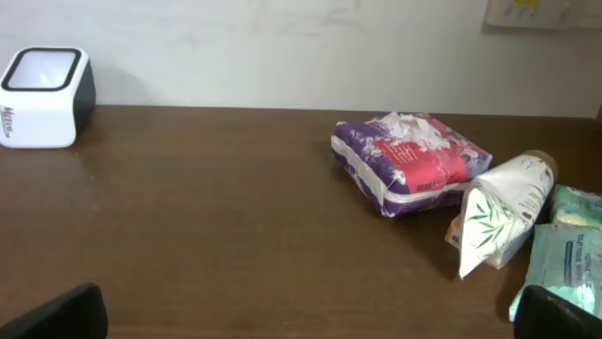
what depth is pixel (455, 275) at
Use centimetres. Answer in JSON.
Answer: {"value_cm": 34.5}
Please estimate how far pixel (178, 132) lies from pixel (455, 275). Use centimetres. Answer in JSON.
Answer: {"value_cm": 37.7}
Give me the range from the camera to pixel (248, 187). Use centimetres. Answer in JSON.
Answer: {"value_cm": 44.1}
From where the camera sits, does pixel (296, 226) lie nearer than pixel (583, 275)? Answer in JSON.
Answer: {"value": false}
Okay, pixel (282, 233) versus pixel (178, 132): which one's closer to the camera? Answer in JSON.
Answer: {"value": "pixel (282, 233)"}
please estimate depth for pixel (525, 49)
Use centimetres. Answer in JSON.
Answer: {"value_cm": 62.8}
Give me the direct distance from pixel (525, 49) to pixel (296, 226). Use centimetres. Answer in JSON.
Answer: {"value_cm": 49.2}
